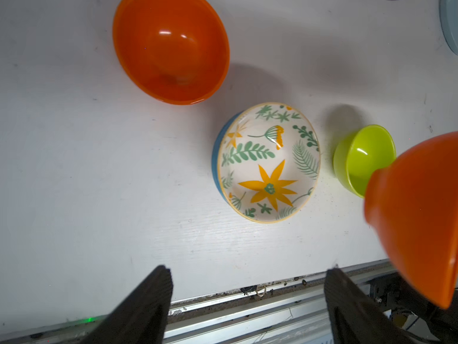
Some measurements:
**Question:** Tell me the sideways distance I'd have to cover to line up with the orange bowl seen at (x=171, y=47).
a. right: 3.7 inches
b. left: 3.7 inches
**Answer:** b.

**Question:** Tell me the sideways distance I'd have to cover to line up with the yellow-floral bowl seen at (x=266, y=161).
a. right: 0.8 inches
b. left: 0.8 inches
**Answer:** a.

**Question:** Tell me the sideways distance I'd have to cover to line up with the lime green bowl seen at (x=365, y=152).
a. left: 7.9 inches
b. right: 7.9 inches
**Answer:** b.

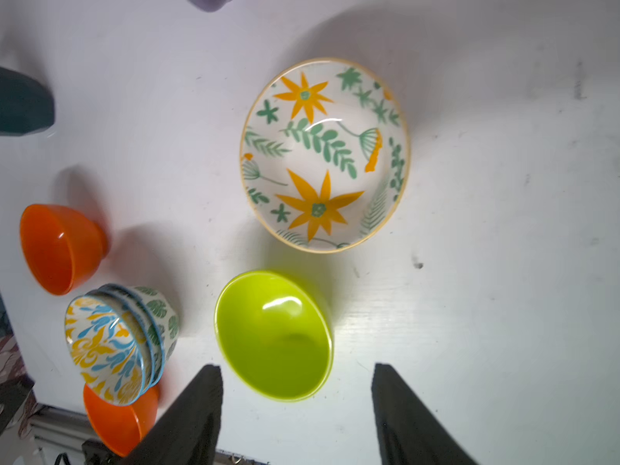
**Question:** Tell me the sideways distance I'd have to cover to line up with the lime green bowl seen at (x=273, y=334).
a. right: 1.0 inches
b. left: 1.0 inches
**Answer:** b.

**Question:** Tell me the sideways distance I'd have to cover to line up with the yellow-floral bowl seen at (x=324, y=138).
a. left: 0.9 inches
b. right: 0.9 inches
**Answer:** b.

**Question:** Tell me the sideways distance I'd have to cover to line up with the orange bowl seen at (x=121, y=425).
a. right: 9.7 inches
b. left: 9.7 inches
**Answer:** b.

